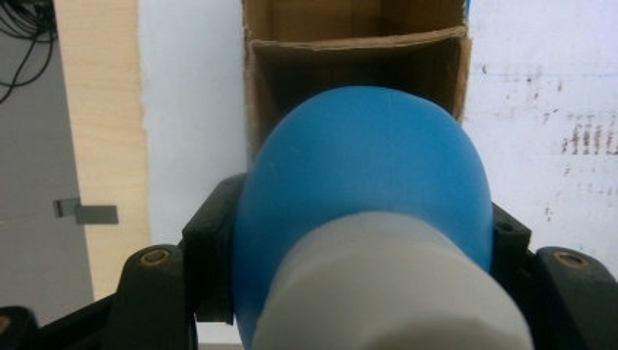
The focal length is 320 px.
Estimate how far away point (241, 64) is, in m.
0.300
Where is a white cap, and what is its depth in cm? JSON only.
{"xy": [372, 250], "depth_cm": 5.3}
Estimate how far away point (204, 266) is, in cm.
7.4
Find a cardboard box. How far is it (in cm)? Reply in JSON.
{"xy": [325, 45], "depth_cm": 13.8}
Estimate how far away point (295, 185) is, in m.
0.071
